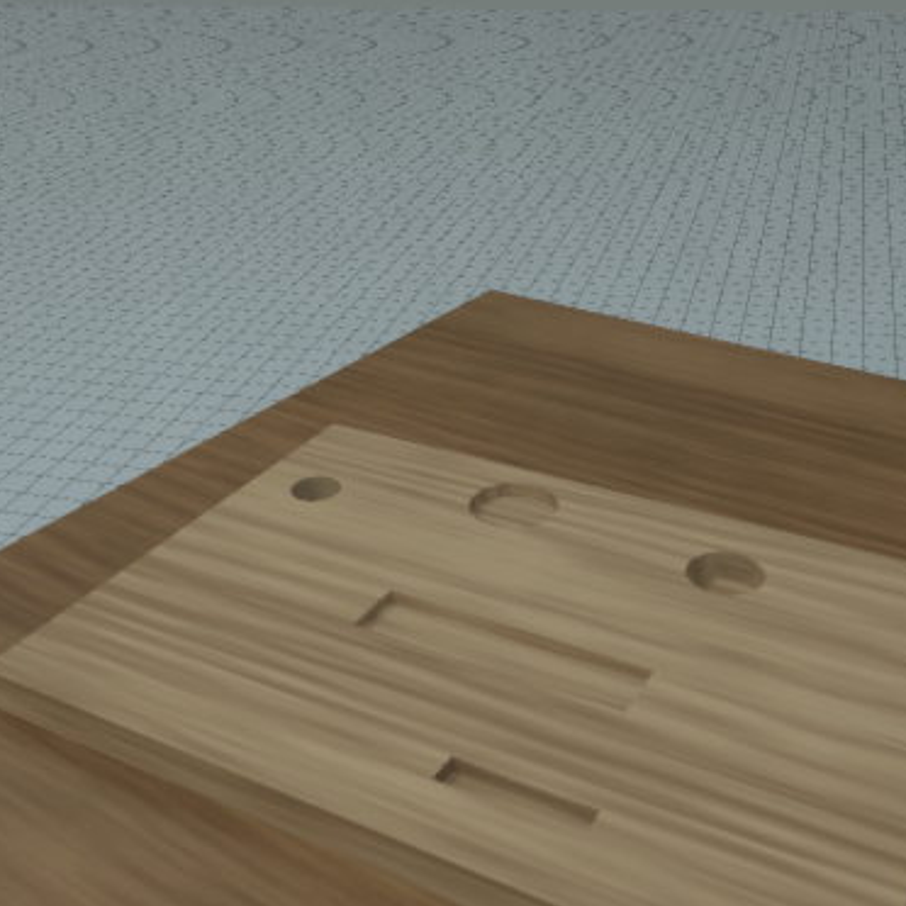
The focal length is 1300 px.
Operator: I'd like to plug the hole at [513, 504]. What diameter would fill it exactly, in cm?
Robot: 2.2 cm
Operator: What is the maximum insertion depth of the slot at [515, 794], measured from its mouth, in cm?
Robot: 0.4 cm
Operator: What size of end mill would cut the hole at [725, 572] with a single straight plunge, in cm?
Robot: 1.7 cm
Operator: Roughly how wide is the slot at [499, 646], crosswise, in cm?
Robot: 1.4 cm
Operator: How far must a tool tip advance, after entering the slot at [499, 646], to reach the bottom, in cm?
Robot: 0.3 cm
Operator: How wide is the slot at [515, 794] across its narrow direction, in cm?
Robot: 0.7 cm
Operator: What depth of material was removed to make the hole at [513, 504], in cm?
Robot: 0.4 cm
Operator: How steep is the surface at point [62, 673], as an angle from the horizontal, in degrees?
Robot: 0°
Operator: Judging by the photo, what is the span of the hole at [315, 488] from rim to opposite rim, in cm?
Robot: 1.3 cm
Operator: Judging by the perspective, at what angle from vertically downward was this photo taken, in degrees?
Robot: 62°
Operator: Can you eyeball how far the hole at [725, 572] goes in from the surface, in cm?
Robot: 0.8 cm
